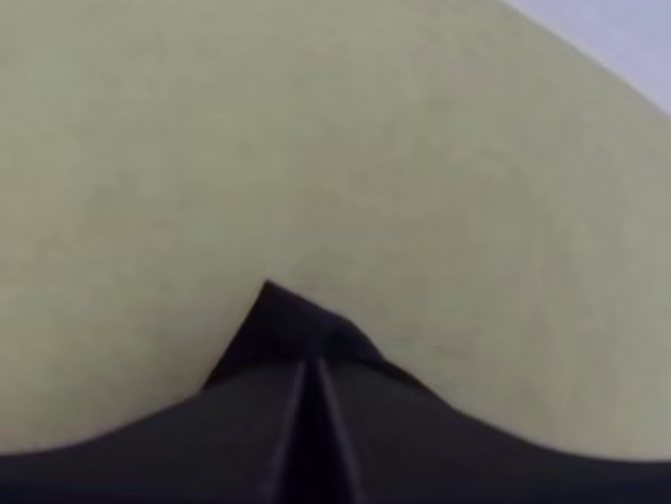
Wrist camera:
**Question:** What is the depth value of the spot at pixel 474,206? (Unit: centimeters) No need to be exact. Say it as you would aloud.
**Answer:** eighteen centimetres

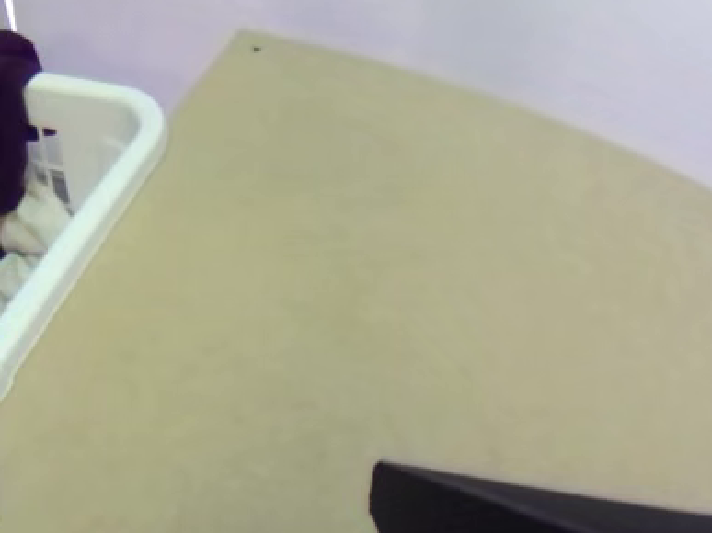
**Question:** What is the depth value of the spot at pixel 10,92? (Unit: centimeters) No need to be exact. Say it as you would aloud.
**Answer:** forty-two centimetres

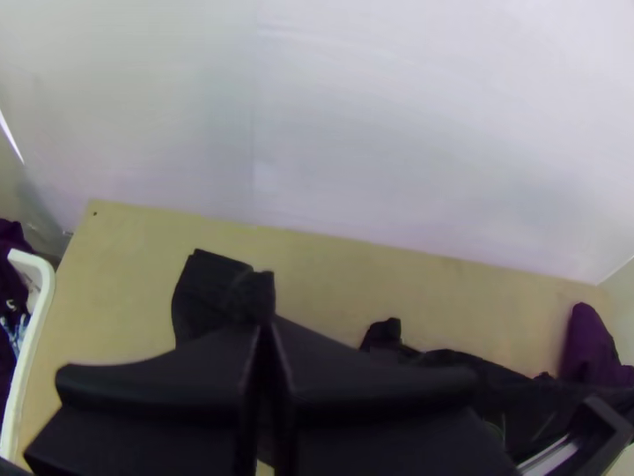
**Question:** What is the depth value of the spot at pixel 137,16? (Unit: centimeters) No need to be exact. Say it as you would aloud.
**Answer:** twenty-seven centimetres

